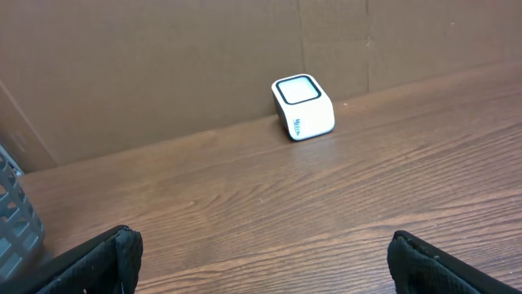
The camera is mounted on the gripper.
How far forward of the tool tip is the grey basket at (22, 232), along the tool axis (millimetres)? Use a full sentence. The along-axis distance from the fingertips to the grey basket at (22, 232) works out to 162 millimetres.
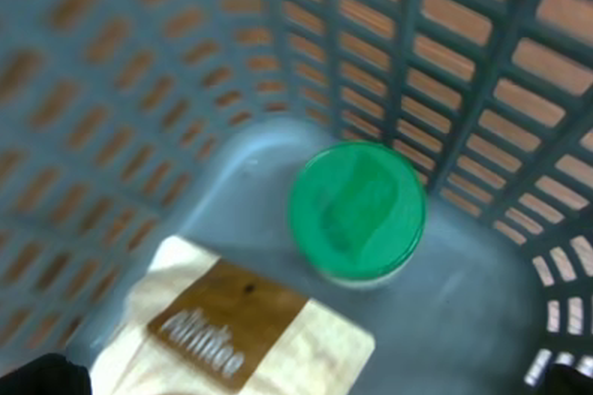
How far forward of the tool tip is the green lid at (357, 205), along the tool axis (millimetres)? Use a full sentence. The along-axis distance from the fingertips to the green lid at (357, 205) works out to 128 millimetres.
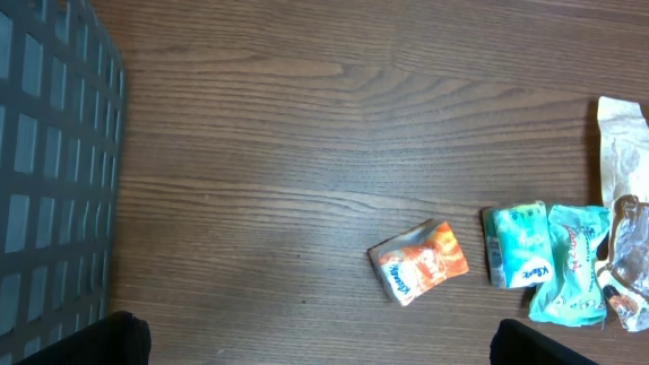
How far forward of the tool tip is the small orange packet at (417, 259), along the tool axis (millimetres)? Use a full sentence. The along-axis distance from the fingertips to the small orange packet at (417, 259) works out to 193 millimetres.
